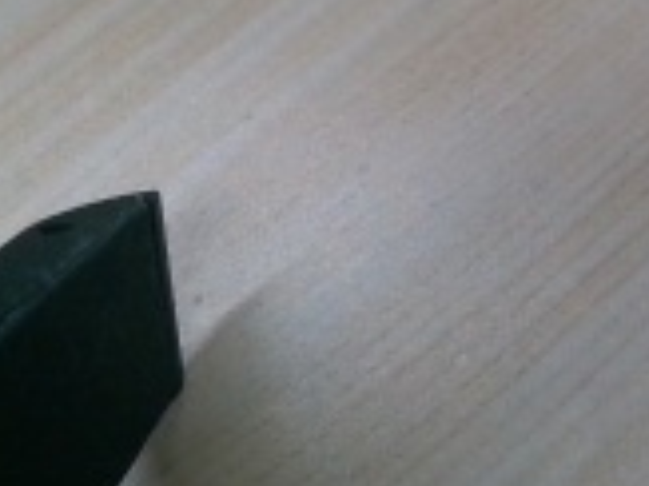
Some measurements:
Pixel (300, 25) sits 12.2 centimeters from the camera.
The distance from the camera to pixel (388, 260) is 10.6 centimeters.
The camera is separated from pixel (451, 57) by 11.5 centimeters.
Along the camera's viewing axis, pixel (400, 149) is 11.2 centimeters out.
